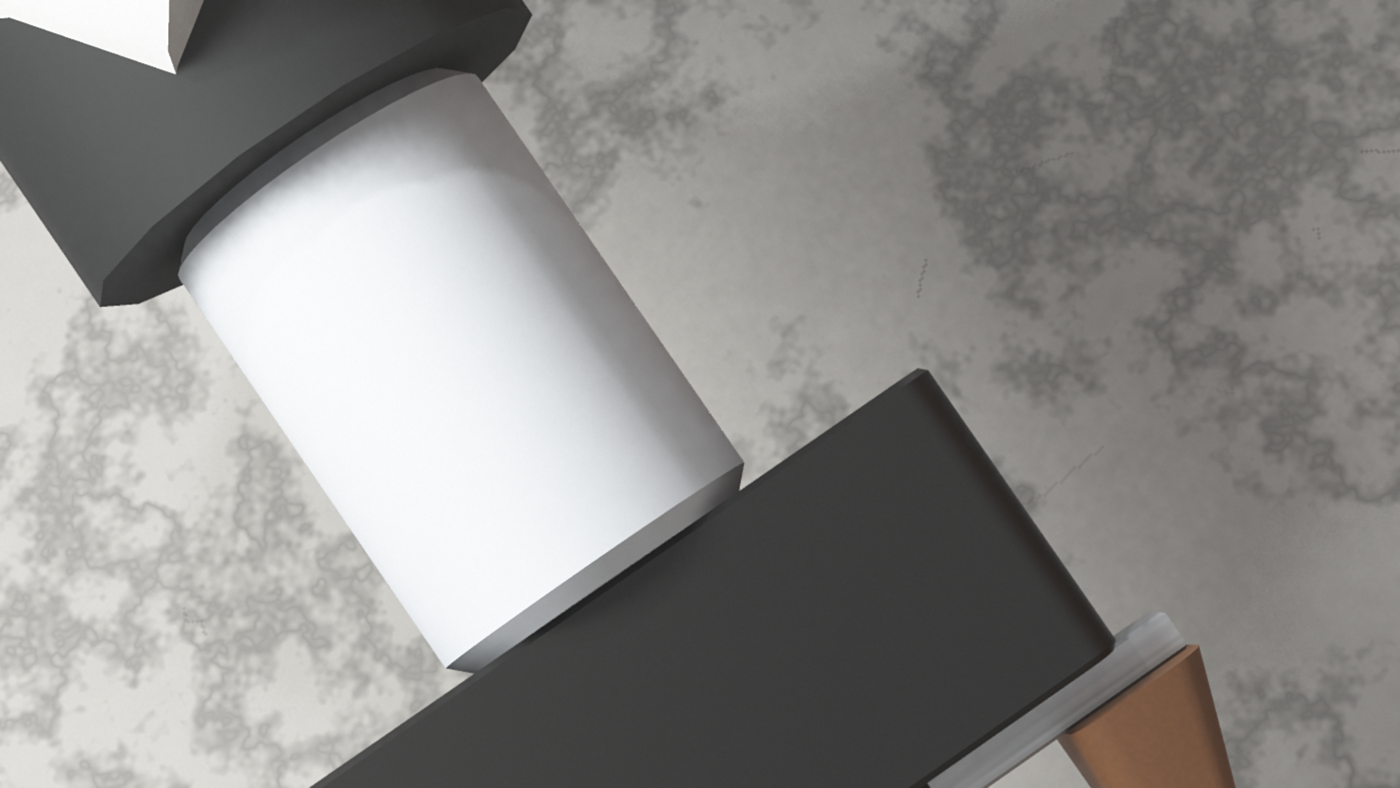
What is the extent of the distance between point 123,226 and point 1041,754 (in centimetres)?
21.5

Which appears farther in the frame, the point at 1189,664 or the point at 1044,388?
the point at 1044,388

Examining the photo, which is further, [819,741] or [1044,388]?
[1044,388]

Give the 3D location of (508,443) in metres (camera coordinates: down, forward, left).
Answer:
(0.006, 0.416, 0.024)

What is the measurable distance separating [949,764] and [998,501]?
35mm

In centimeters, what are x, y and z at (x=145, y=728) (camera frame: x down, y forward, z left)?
(6.1, 59.3, 10.1)

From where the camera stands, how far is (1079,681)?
434mm

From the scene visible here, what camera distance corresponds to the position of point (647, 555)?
42.3cm

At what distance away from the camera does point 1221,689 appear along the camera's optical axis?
563 millimetres

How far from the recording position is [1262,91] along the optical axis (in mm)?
595

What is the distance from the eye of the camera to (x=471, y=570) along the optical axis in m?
0.419

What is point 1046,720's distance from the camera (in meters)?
0.433

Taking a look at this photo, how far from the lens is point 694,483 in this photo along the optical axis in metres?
0.423

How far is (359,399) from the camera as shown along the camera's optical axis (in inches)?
16.53

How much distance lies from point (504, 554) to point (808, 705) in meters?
0.044

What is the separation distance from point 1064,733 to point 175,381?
23.7 centimetres

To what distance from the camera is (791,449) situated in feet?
1.933

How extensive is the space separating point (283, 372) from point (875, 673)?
0.086m

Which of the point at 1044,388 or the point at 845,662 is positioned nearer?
the point at 845,662

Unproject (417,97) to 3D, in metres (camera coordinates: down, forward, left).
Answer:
(-0.039, 0.425, 0.037)

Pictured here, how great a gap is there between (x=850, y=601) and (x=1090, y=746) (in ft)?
0.121
